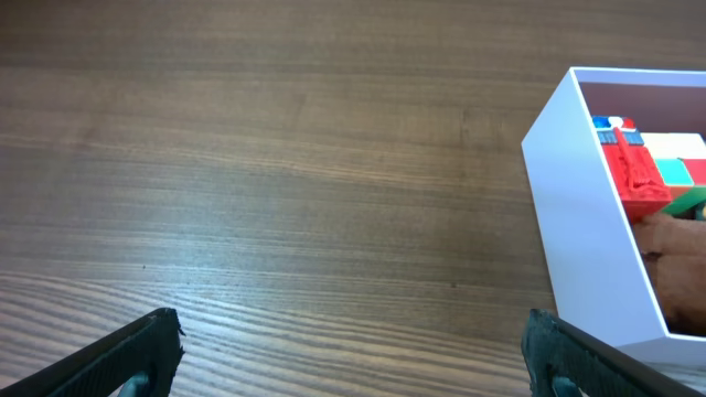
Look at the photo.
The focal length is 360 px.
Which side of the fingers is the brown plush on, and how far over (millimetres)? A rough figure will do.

I'd say 207 mm right.

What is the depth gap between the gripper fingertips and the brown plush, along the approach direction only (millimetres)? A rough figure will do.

That'd be 126 mm.

